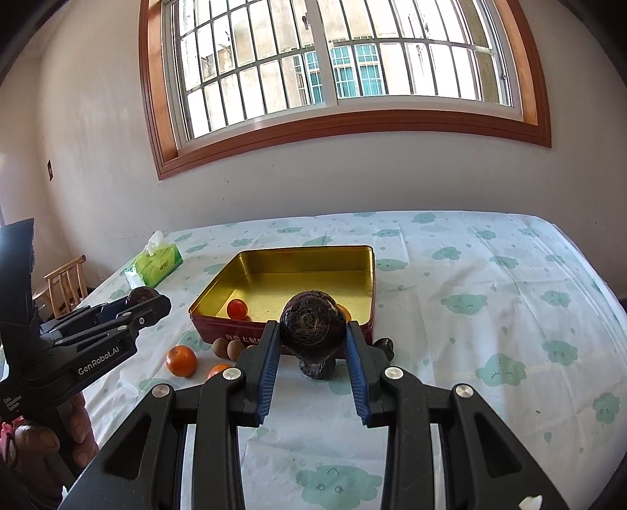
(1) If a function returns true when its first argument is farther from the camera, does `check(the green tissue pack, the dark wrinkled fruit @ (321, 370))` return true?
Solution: yes
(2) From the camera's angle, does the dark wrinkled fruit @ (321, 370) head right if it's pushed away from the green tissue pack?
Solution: yes
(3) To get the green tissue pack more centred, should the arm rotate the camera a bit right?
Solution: no
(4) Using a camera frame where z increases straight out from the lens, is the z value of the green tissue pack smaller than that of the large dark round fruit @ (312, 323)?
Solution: no
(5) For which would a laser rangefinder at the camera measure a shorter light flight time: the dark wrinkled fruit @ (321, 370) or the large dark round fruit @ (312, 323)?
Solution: the large dark round fruit
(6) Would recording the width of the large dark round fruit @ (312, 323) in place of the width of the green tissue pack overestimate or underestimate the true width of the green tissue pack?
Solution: underestimate
